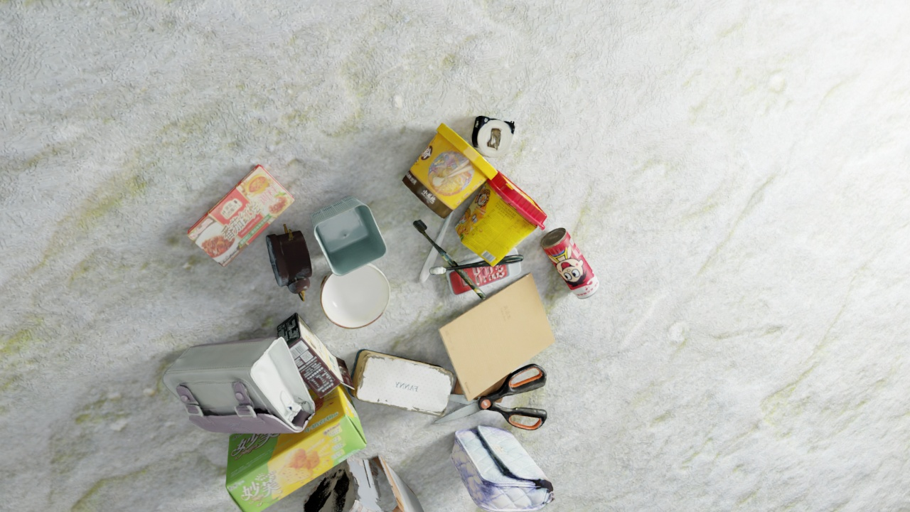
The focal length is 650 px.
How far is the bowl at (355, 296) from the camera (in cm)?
106.2
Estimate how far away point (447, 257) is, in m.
1.104
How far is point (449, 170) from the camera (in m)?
0.982
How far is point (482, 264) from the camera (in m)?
1.109
